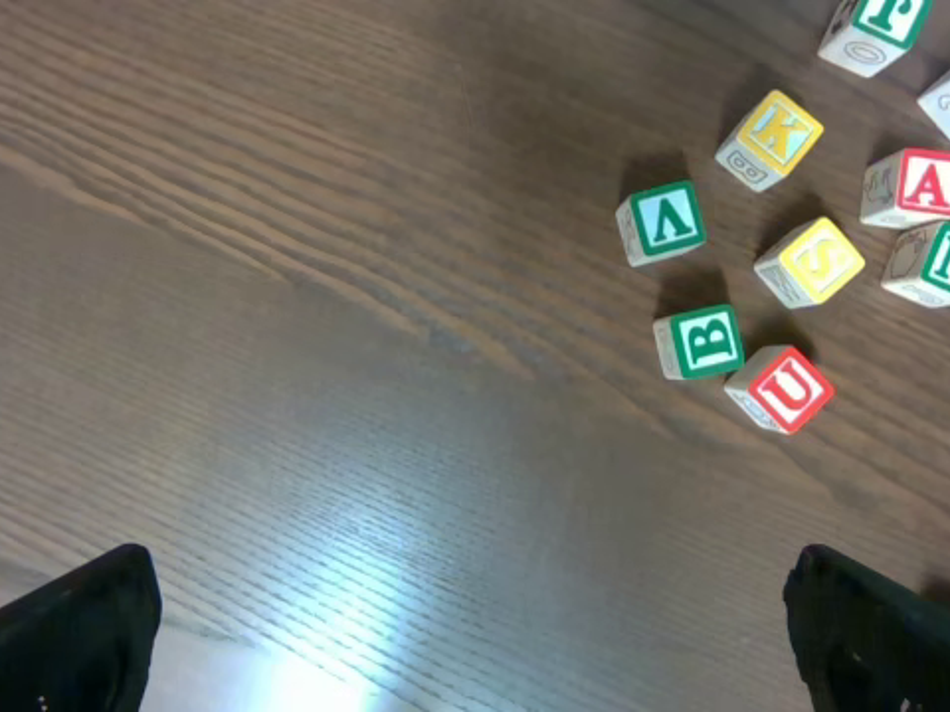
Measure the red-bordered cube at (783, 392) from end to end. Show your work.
Actual span: about 3.7 cm
Opposite edges: (750, 359), (809, 418)
Apparent span = sqrt((809 - 750)^2 + (418 - 359)^2) = 83 px
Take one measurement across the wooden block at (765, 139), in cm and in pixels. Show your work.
Actual span: about 3.2 cm
Opposite edges: (742, 120), (795, 165)
Apparent span = sqrt((795 - 742)^2 + (165 - 120)^2) = 70 px
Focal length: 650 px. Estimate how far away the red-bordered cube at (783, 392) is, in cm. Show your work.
Distance from the camera = focal length * actual span / apparent span = 650 * 3.7 / 83 = 29.0 cm
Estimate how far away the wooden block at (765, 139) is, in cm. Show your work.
Distance from the camera = focal length * actual span / apparent span = 650 * 3.2 / 70 = 29.7 cm
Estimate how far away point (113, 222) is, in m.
0.335
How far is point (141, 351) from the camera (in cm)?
33.4
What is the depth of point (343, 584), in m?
0.330
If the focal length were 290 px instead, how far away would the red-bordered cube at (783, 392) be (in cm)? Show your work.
Distance from the camera = focal length * actual span / apparent span = 290 * 3.7 / 83 = 12.9 cm
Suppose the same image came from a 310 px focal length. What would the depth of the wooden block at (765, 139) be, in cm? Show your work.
Distance from the camera = focal length * actual span / apparent span = 310 * 3.2 / 70 = 14.2 cm
